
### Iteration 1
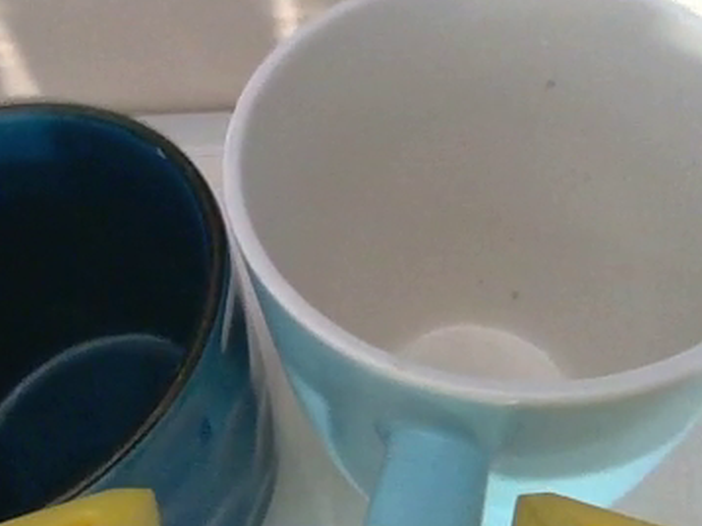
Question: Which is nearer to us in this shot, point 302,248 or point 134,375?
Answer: point 302,248

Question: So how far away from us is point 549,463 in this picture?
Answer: around 0.103 meters

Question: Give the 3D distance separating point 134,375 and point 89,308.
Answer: around 0.022 meters

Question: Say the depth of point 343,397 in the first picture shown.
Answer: around 0.104 meters


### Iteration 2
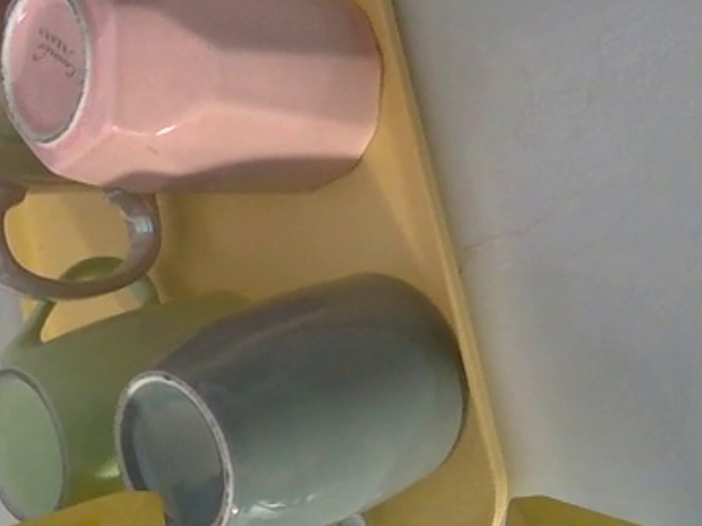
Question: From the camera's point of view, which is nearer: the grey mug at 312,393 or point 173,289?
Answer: the grey mug at 312,393

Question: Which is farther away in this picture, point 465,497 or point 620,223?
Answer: point 465,497


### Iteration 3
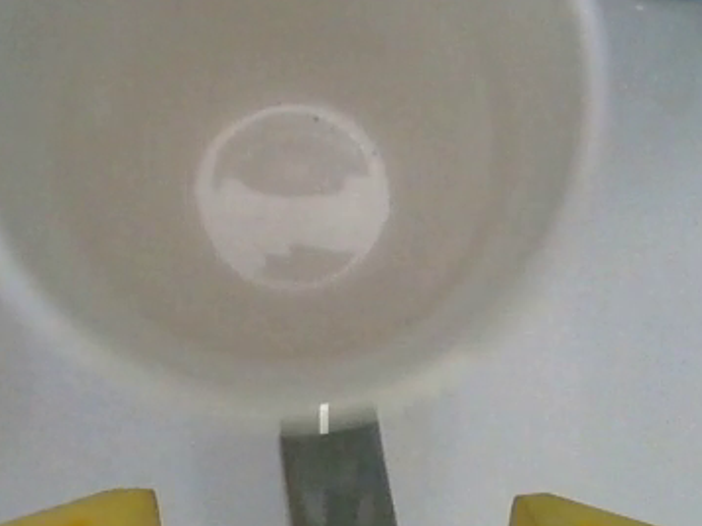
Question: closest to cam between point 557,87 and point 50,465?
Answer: point 557,87


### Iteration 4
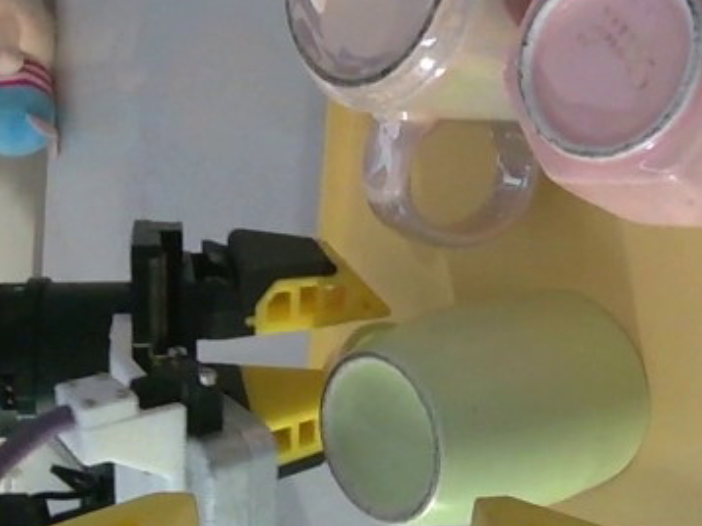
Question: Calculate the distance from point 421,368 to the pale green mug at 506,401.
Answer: around 0.032 meters

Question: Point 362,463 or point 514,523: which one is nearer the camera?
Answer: point 514,523

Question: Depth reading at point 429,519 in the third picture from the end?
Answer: around 0.289 meters


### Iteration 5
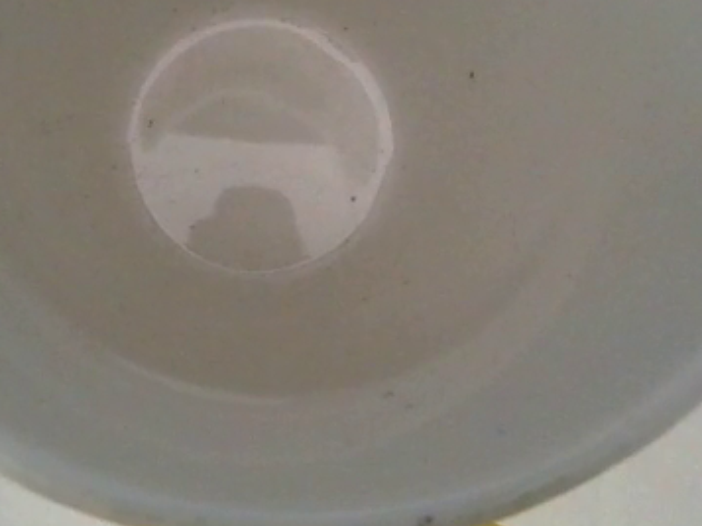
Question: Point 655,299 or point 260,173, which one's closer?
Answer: point 655,299

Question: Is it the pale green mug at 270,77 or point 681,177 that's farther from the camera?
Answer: the pale green mug at 270,77

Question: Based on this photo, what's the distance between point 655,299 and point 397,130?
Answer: around 0.085 meters

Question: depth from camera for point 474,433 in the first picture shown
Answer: around 0.096 meters

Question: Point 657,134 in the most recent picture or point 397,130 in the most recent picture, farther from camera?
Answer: point 397,130 in the most recent picture

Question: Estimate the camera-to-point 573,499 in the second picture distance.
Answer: around 0.260 meters

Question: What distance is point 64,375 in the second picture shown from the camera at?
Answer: around 0.262 meters

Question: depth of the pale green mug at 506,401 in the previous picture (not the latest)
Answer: around 0.253 meters

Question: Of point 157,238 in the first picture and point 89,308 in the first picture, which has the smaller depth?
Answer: point 157,238 in the first picture

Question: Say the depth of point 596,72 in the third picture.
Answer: around 0.093 meters

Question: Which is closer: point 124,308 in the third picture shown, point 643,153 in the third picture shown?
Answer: point 124,308 in the third picture shown

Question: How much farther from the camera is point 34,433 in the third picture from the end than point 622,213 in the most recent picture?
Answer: 0.110 meters

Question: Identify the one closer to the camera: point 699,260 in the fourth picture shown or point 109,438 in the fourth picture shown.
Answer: point 109,438 in the fourth picture shown

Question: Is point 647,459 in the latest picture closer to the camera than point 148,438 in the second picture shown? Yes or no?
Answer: yes

